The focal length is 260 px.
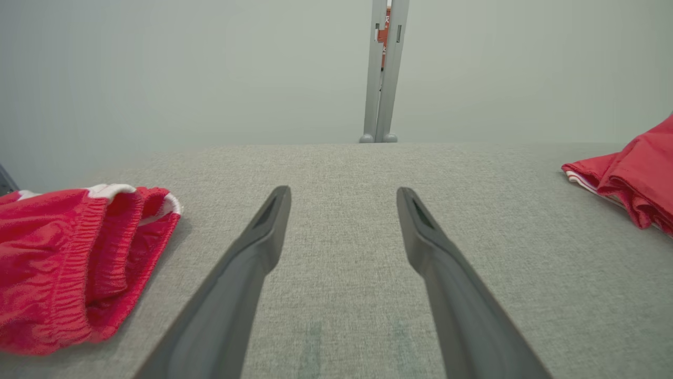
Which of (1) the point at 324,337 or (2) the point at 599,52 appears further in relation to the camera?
(2) the point at 599,52

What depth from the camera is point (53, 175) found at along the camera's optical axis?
0.654 m

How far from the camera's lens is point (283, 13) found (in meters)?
0.523

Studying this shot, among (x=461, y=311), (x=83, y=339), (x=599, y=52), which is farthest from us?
(x=599, y=52)

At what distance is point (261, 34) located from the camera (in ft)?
1.771

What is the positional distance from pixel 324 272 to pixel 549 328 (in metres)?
0.145

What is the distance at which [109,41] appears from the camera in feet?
1.676

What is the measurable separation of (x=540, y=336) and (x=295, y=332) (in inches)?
5.82

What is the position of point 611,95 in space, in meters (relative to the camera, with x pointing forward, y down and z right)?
(0.699, -0.249, 0.795)

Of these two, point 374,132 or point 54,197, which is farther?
point 374,132

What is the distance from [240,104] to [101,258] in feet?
1.729

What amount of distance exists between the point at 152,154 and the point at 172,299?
266mm

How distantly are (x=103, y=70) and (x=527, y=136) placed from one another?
1103 mm

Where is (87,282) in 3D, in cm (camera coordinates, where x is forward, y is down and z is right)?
(14.2, 5.9, -14.6)

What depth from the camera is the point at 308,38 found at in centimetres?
55.5

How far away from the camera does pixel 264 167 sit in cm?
30.4

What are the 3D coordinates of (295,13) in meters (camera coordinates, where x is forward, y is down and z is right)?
(0.526, -0.348, -0.086)

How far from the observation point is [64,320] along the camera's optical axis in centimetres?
12.2

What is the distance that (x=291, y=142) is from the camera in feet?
2.242

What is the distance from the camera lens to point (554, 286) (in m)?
0.174

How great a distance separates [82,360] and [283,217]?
159mm

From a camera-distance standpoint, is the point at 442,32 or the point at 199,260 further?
the point at 442,32

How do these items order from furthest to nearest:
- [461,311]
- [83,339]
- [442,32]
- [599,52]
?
1. [599,52]
2. [442,32]
3. [83,339]
4. [461,311]
